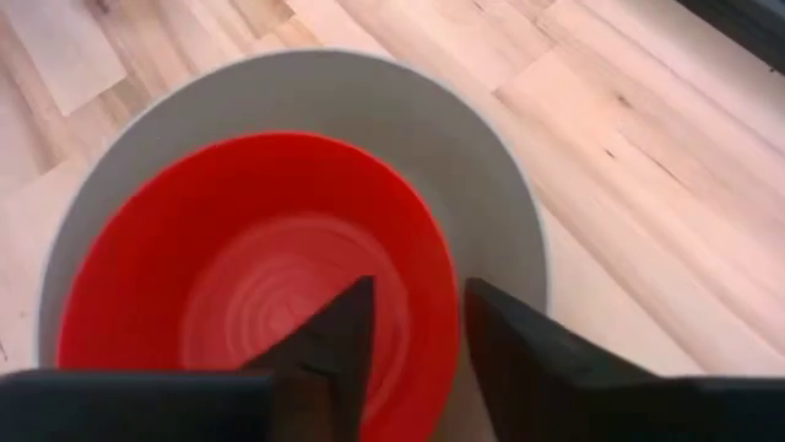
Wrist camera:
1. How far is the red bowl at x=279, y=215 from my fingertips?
roughly 3 in
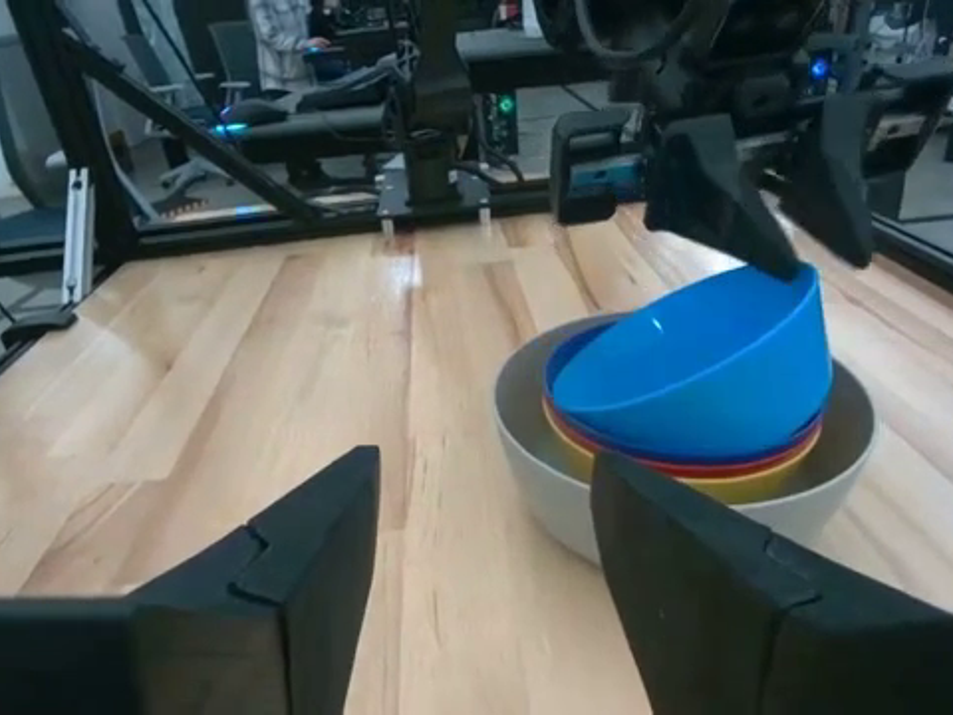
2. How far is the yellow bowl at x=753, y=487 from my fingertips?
roughly 7 in
